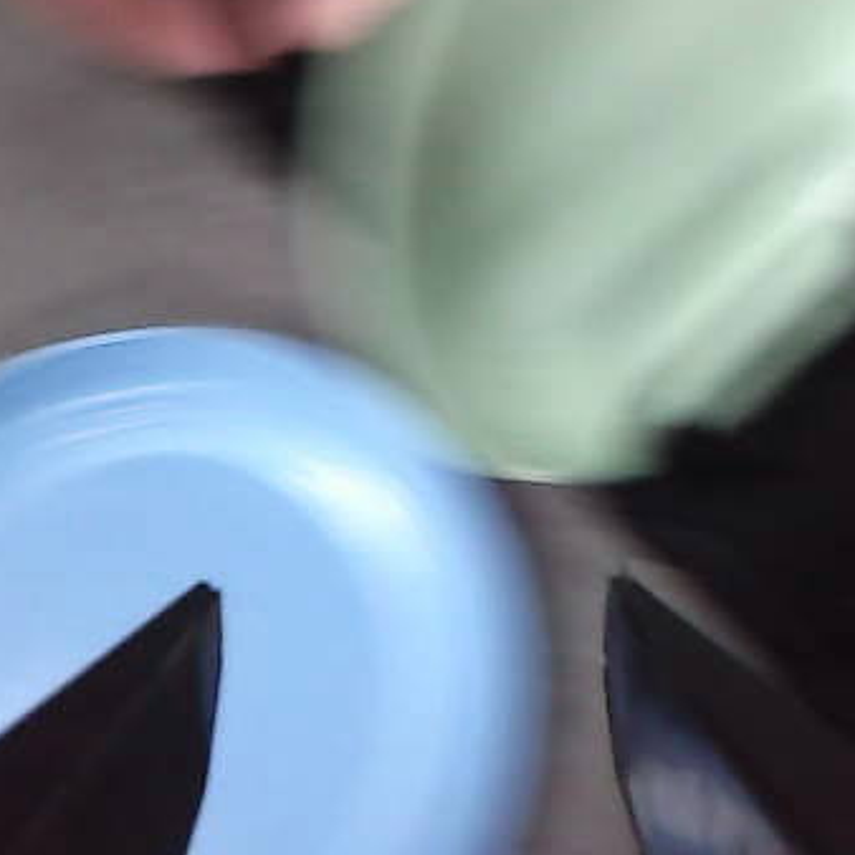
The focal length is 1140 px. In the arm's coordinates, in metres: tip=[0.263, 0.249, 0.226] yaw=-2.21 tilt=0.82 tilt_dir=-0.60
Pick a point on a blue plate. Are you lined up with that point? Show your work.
Blue plate: pixel (89, 476)
Going straight down, the gripper lands at: (437, 778)
Gap right in the image ≈ -0.102 m
Gap up in the image ≈ 0.081 m
Image right, in the arm's axes = (cos(yaw), sin(yaw)) = (cos(-2.21), sin(-2.21)) = (-0.597, -0.803)
Image up, in the arm's axes = (-sin(yaw), cos(yaw)) = (0.803, -0.597)
Move = gap right × image right + gap up × image up = -0.102 × (-0.597, -0.803) + 0.081 × (0.803, -0.597) = (0.126, 0.034) m
Goal = tip + move = (0.263, 0.249) + (0.126, 0.034) = (0.389, 0.283) m
Distance to move = √(0.126² + 0.034²) = 0.131 m
Lined up (within 0.02 m)? 0.131 ≥ 0.02, so no
